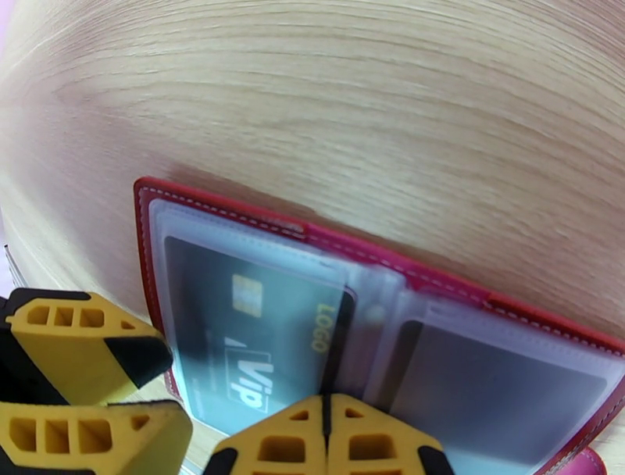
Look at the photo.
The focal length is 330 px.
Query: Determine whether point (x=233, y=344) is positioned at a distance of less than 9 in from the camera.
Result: Yes
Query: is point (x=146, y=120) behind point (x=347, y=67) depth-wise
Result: Yes
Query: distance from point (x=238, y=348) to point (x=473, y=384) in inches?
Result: Approximately 2.6 in.
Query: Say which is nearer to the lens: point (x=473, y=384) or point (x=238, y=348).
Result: Pretty sure it's point (x=473, y=384).
